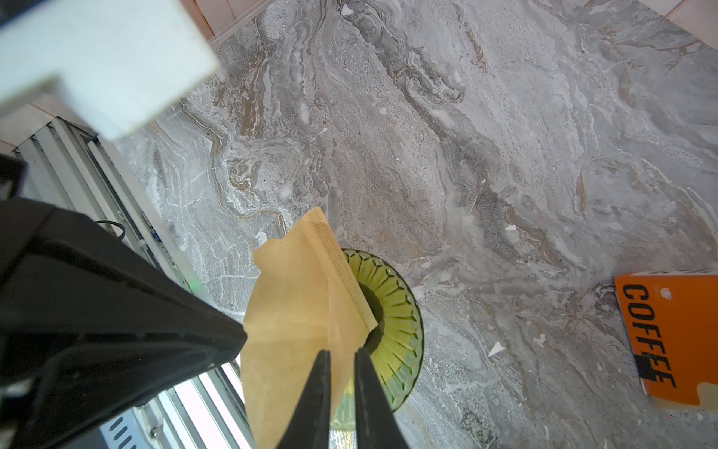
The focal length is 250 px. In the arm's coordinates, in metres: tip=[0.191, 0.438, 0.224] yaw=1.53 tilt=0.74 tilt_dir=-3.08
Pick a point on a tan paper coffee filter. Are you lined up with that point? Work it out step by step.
Tan paper coffee filter: at (290, 309)
Spot straight below the gripper: (338, 363)
Error right in the picture ≈ -0.034 m
Error up in the picture ≈ 0.016 m
Picture right, in the arm's axes = (cos(yaw), sin(yaw)) = (cos(1.53), sin(1.53)) = (0.041, 0.999)
Picture up, in the arm's axes = (-sin(yaw), cos(yaw)) = (-0.999, 0.041)
Move = error right × picture right + error up × picture up = -0.034 × (0.041, 0.999) + 0.016 × (-0.999, 0.041) = (-0.017, -0.033) m
Target = tip + move = (0.191, 0.438) + (-0.017, -0.033) = (0.174, 0.405) m
Distance to move = √((-0.017)² + (-0.033)²) = 0.037 m
Lined up (within 0.02 m)? 0.037 ≥ 0.02, so no
